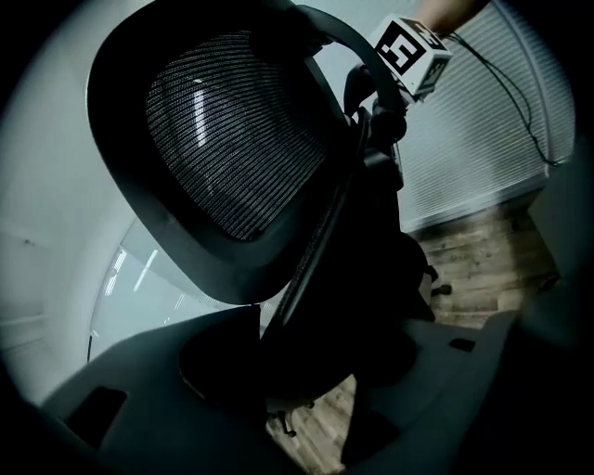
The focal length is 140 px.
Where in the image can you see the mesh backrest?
[231, 139]

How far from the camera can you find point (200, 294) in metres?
1.285

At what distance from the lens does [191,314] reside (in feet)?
3.893

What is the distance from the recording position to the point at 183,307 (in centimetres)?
116.4
